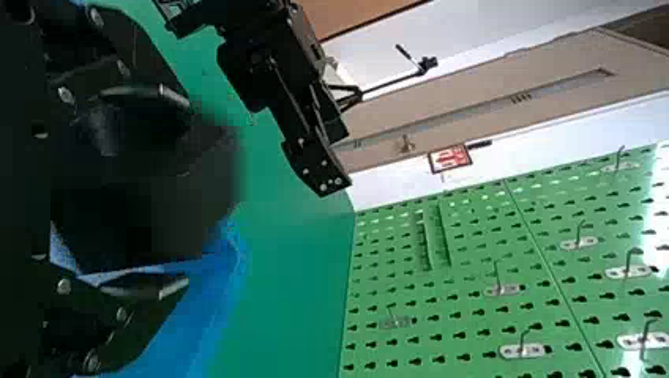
The distance from the camera to the spot at 628,125 is 127.0cm.
The distance between the lens and the spot at 257,303 is 55.9cm.
The spot at 535,189 lies at a distance from the spot at 340,347 of about 71.0cm.
The distance from the spot at 628,125 to the spot at 411,30 is 178.4cm.
Along the camera's viewing axis, the spot at 216,309 is 31.3cm out.
The distance between the camera and the spot at 614,180 comes out to 91.0cm.
